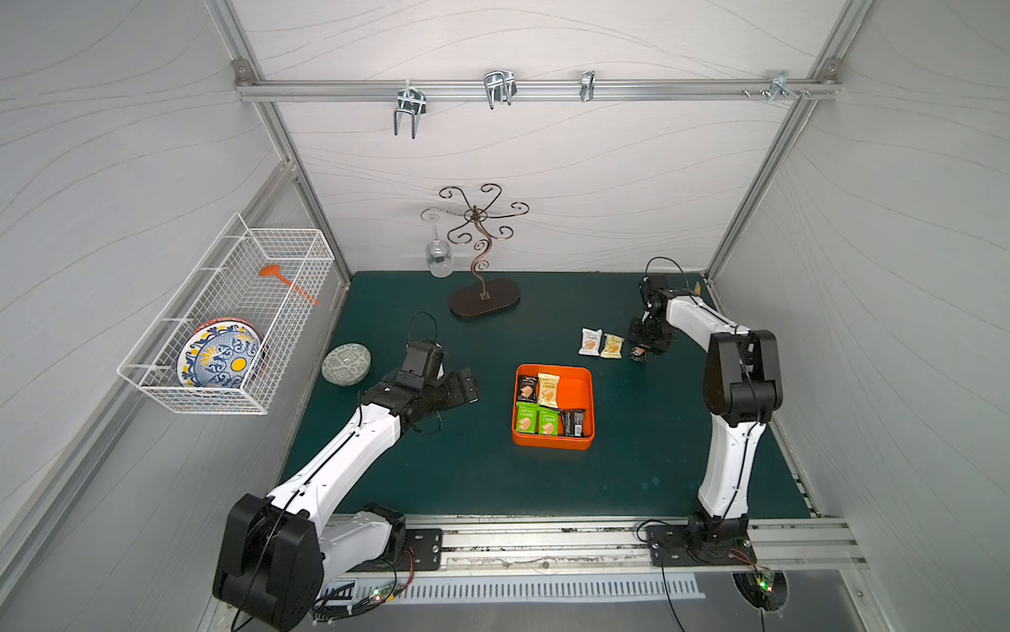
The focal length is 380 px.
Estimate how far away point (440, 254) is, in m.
0.971
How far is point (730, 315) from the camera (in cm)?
118.0
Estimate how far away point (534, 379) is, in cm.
96.2
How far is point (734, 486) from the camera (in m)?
0.627
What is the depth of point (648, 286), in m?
0.880
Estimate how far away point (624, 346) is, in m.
1.046
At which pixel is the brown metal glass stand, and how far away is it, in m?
(500, 297), 1.162 m
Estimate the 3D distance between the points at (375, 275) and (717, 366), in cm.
103.1
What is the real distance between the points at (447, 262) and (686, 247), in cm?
75.7
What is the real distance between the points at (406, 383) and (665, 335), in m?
0.559
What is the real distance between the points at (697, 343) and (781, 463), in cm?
43.7
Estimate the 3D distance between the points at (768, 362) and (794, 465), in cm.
52.0
